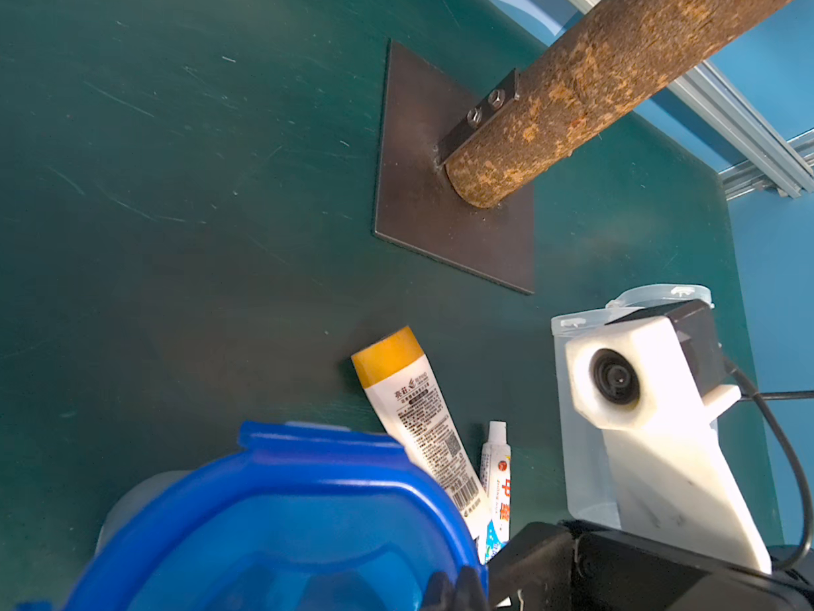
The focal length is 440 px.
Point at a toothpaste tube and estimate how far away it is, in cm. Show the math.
Position in the image: (395, 375)
Endpoints: (378, 341), (480, 536)
Apparent span = sqrt((480 - 378)^2 + (536 - 341)^2) = 220 px
Actual span: about 11.3 cm
Depth = focal length * actual span / apparent span = 440 * 11.3 / 220 = 22.6 cm
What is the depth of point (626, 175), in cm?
43.4
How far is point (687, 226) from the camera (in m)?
0.50
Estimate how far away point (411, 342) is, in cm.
23.4
